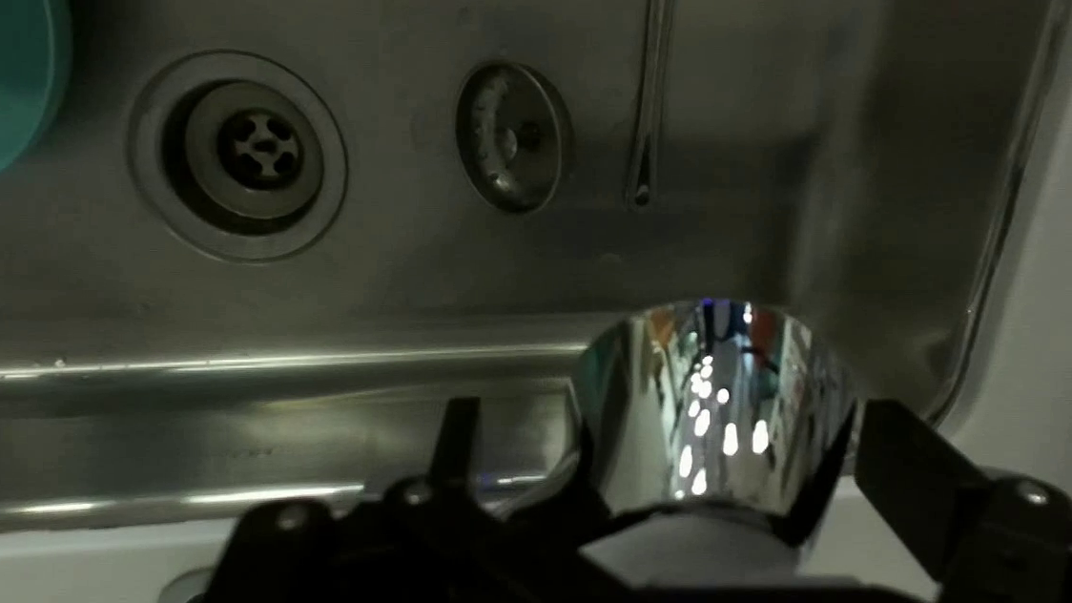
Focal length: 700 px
Operator: What's the grasp width for the drain near x=237, y=149?
A) 73 mm B) 31 mm C) 48 mm D) 112 mm
Robot: D
Operator: How far away does the drain near x=237, y=149 sit from the point where this was shot?
A) 247 mm B) 389 mm C) 613 mm D) 156 mm
Robot: B
